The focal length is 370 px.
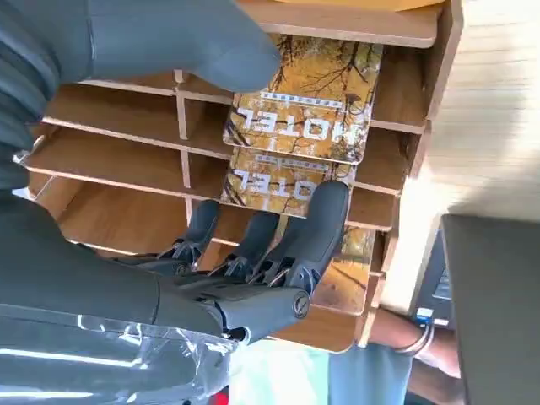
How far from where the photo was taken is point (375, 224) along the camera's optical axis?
0.163 meters

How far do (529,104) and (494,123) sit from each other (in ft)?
0.070

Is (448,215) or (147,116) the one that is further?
(448,215)

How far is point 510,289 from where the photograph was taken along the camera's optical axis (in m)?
0.220

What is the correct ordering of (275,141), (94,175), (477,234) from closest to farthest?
(275,141) < (94,175) < (477,234)

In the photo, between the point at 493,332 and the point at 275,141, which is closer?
the point at 275,141

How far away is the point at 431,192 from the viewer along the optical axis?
0.968 ft

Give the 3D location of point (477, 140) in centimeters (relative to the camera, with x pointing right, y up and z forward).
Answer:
(13.9, 4.2, 24.2)

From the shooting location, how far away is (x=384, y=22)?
0.122m

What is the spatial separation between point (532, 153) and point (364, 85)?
0.172m

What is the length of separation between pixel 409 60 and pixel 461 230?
0.580ft

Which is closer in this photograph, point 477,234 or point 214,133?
point 214,133

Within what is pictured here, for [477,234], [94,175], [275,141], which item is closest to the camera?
[275,141]

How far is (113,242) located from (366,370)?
15.22 inches

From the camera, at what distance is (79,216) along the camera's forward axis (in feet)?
0.776

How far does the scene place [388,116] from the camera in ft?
0.454

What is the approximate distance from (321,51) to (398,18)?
0.103 feet

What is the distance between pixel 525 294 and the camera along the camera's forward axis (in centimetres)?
21.6

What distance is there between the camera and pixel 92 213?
23.7cm

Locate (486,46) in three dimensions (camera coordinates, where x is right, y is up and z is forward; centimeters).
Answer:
(11.6, 8.3, 19.3)

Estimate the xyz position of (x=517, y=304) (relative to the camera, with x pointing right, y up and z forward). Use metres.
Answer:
(0.145, -0.059, 0.209)

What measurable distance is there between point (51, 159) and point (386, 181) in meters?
0.175

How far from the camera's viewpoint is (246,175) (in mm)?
153
